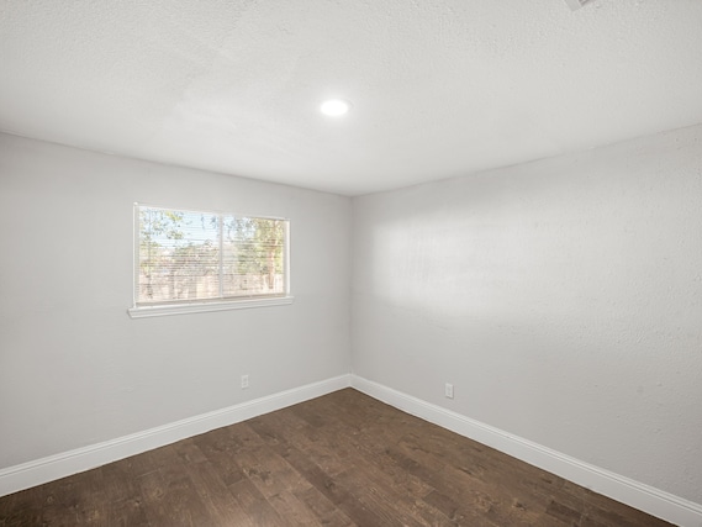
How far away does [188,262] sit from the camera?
2.86 metres

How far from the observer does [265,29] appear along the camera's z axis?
3.79 feet

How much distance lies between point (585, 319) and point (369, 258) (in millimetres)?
2099

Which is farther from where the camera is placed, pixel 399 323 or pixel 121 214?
pixel 399 323

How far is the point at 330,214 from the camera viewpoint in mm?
3881

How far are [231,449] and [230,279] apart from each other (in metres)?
1.41

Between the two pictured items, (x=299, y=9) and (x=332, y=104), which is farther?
(x=332, y=104)

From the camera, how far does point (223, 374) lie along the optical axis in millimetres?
3036

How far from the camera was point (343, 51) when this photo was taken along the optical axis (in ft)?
4.20

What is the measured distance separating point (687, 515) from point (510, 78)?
2.55 metres

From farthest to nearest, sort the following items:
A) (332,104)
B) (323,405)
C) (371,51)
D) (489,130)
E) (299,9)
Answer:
(323,405) > (489,130) > (332,104) > (371,51) > (299,9)

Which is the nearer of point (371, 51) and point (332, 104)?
point (371, 51)

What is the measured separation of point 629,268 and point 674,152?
28.0 inches

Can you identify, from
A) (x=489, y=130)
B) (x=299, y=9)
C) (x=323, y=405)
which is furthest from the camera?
(x=323, y=405)

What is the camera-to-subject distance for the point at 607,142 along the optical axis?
2.26 m

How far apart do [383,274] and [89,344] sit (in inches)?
104

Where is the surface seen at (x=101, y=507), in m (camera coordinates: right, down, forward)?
(-1.48, 1.45, 1.98)

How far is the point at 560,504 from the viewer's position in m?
2.13

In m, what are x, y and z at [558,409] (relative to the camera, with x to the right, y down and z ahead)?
(1.46, 1.03, 2.47)

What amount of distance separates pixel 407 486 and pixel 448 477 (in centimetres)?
32

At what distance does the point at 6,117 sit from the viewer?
1836 millimetres

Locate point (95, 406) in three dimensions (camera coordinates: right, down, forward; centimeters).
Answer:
(-182, 102, 237)

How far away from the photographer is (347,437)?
9.46 ft
